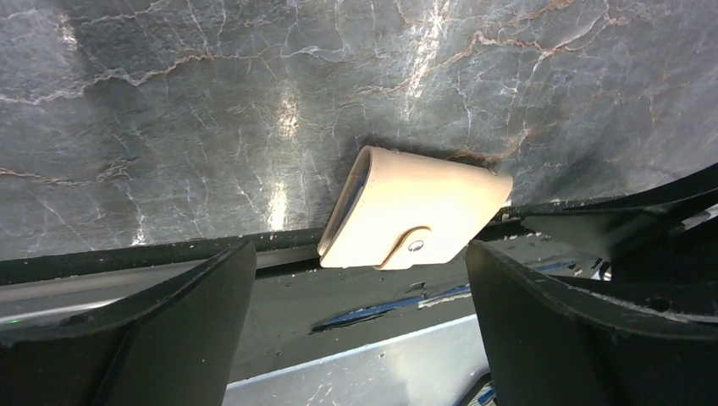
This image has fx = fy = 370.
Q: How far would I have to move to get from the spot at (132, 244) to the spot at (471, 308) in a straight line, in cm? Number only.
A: 30.5
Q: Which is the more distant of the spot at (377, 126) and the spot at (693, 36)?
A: spot at (693, 36)
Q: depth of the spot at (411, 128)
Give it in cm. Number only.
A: 18.5
